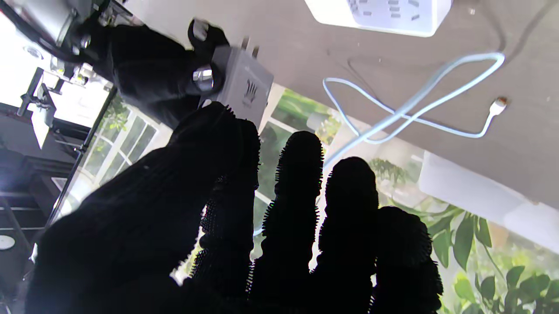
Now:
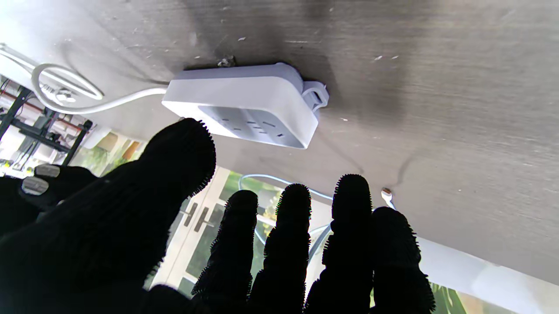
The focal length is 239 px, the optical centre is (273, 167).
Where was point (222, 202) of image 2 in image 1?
[273, 122]
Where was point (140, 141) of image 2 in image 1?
hidden
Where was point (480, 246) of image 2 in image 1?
[530, 176]
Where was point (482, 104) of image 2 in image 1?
out of view
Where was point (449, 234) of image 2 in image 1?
[504, 162]
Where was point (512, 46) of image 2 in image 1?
out of view
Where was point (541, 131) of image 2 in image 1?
out of view
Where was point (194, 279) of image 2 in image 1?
hidden
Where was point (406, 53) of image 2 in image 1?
out of view
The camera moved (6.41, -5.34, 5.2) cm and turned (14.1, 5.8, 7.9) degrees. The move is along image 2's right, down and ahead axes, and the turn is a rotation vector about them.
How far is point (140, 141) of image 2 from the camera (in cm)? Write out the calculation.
Same point in image 1: hidden, so can't triangulate
Depth ≈ 83.6 cm
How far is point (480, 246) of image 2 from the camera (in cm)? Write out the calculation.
Same point in image 1: (530, 176)
Lens distortion: too large to triangulate
Depth ≈ 30.9 cm
